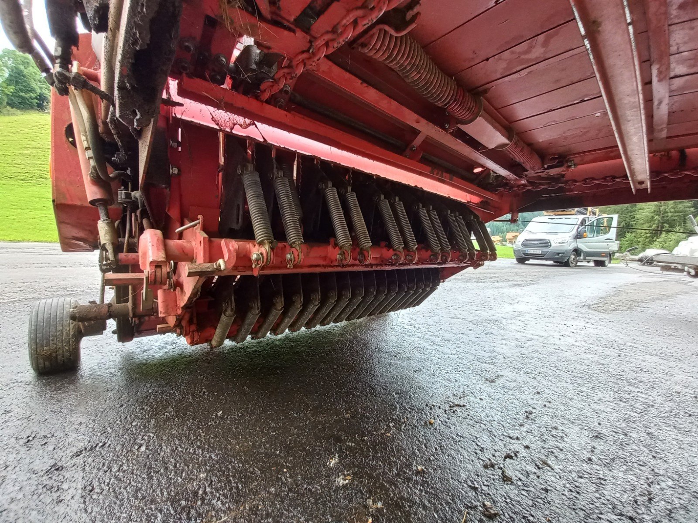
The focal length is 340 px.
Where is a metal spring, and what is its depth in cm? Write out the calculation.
Position in the image: (422, 73)
Edge pixels: (371, 35), (477, 116)
Size in pixels = √((477 - 371)² + (116 - 35)²) = 133 px
Real size ≈ 47.7 cm
Depth = focal length × real size / size in pixels = 340 × 47.7 / 133 = 121.9 cm
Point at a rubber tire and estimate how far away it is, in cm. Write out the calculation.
Position in the image: (54, 337)
Edge pixels: (53, 373), (54, 298)
Size in pixels = √((54 - 53)² + (373 - 298)²) = 75 px
Real size ≈ 42.3 cm
Depth = focal length × real size / size in pixels = 340 × 42.3 / 75 = 191.8 cm
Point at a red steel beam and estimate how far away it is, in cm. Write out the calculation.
Position in the image: (313, 141)
Edge pixels: (168, 90), (497, 202)
Size in pixels = √((497 - 168)² + (202 - 90)²) = 348 px
Real size ≈ 147.3 cm
Depth = focal length × real size / size in pixels = 340 × 147.3 / 348 = 143.9 cm
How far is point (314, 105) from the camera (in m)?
1.53
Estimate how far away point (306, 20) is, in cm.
93.8
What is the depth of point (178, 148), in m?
1.47
